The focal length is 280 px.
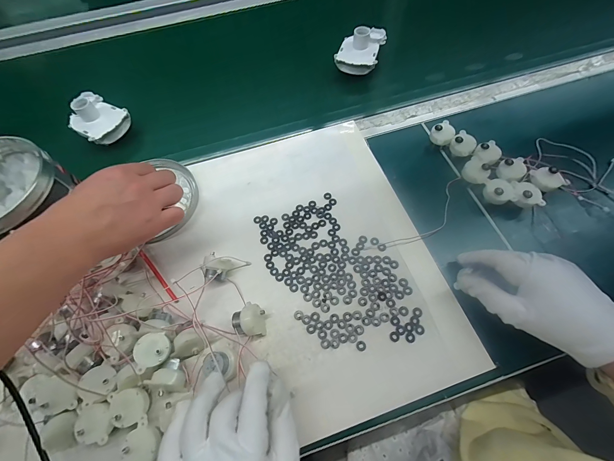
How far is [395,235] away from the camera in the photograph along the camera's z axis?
36.0 centimetres

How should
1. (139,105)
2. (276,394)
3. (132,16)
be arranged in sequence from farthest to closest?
(139,105), (132,16), (276,394)

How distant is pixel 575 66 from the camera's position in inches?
18.79

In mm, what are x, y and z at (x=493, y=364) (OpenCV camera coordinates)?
(196, 141, 295)

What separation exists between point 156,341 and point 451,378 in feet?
1.00

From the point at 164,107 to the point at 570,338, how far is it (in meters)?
1.01

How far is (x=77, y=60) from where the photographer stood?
0.70 metres

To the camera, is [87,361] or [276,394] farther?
[87,361]

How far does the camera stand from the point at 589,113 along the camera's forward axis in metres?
0.43

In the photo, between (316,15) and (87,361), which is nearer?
(87,361)

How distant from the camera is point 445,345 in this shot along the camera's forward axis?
30.7cm

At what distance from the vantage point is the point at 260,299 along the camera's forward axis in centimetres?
33.7

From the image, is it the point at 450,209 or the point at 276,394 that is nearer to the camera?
the point at 276,394

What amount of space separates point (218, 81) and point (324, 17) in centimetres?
36.3

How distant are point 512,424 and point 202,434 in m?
0.35

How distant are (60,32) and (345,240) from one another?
760 mm

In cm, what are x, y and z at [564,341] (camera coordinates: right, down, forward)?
(23.6, 10.2, 25.8)

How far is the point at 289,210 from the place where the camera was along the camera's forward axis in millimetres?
386

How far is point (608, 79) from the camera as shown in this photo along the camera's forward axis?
1.482ft

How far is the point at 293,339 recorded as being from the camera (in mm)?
315

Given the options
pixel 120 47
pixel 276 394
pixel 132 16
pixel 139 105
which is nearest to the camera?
pixel 276 394

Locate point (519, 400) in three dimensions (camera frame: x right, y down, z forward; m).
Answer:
(0.288, 0.230, 0.381)

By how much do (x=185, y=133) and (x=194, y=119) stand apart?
0.06 metres
